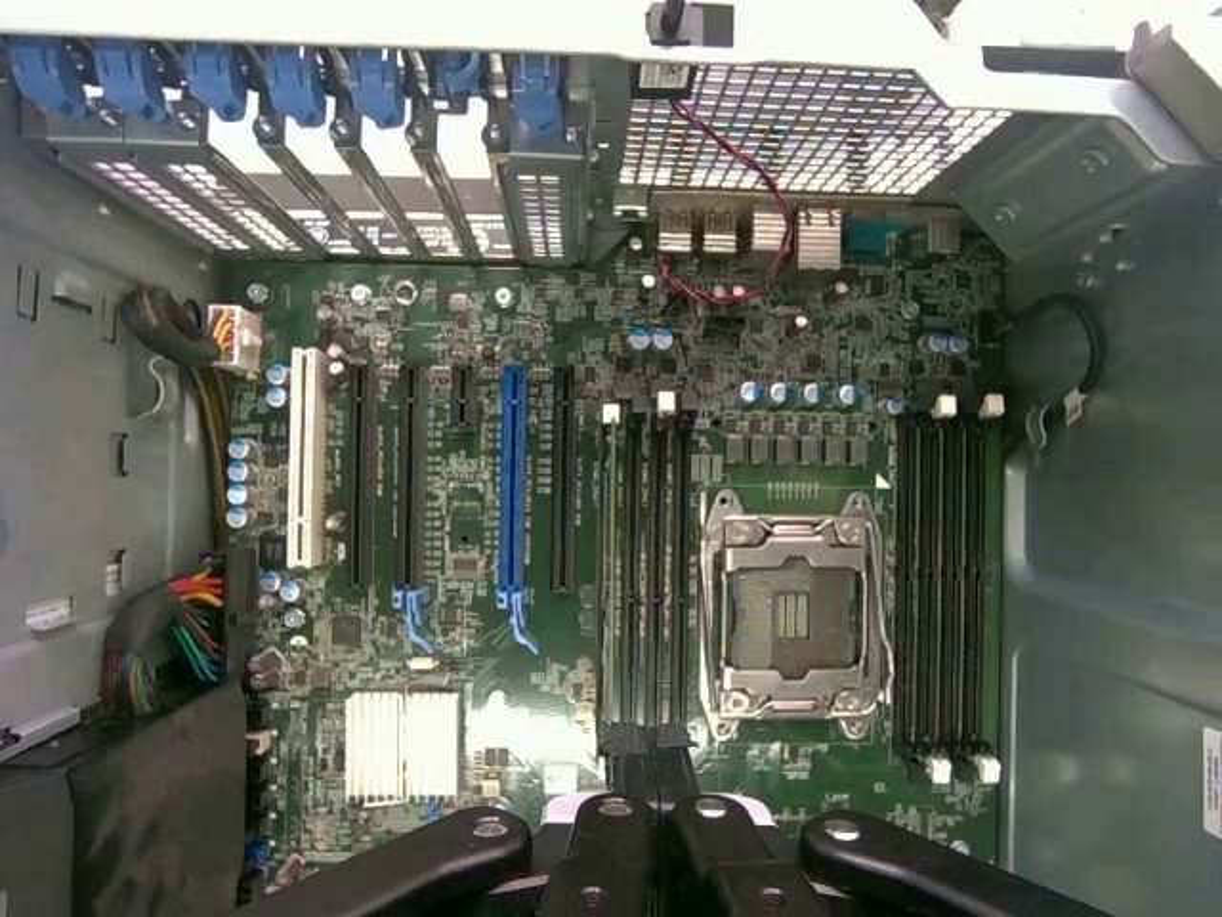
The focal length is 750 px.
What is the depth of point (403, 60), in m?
0.192
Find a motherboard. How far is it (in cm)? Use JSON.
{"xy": [587, 497], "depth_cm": 31.4}
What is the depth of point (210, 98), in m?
0.191
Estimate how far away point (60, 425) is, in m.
0.218
